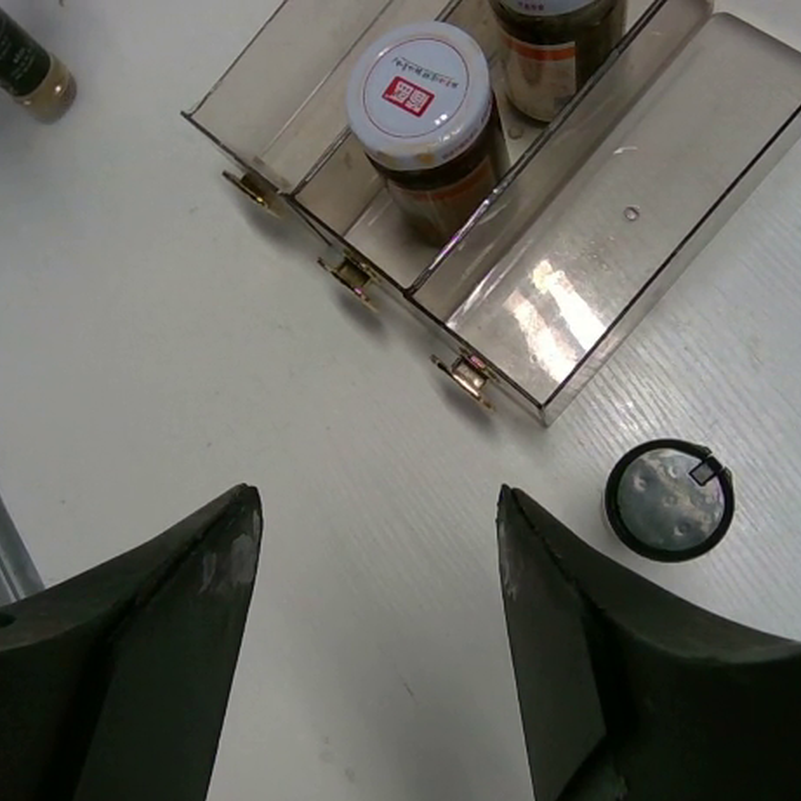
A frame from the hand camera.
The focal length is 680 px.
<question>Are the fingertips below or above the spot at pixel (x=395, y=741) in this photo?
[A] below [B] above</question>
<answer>B</answer>
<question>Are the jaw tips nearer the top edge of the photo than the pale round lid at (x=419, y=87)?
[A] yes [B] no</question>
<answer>B</answer>
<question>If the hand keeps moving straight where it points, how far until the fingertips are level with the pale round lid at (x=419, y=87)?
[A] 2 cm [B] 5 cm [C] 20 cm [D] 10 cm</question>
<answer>C</answer>
